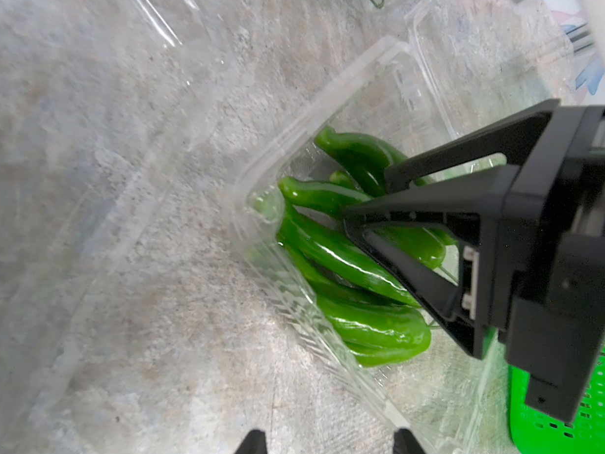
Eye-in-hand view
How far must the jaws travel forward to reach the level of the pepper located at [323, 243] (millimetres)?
Approx. 82 millimeters
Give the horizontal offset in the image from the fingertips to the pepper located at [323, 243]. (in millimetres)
Left: 4 millimeters
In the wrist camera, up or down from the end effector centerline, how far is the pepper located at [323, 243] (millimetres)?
Up: 20 millimeters
